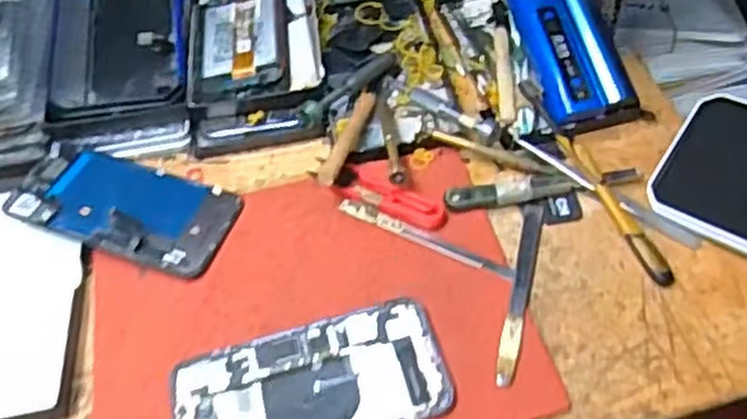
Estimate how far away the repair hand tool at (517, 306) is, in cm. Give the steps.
Opposite edges: (535, 202), (502, 387)
True size parallel to the image plane ≈ 11.6 cm
Size in the image = sqrt((535 - 502)^2 + (387 - 202)^2) = 188 px
Focal length ≈ 750 px
Depth = focal length * true size / size in the image = 750 * 11.6 / 188 = 46.3 cm
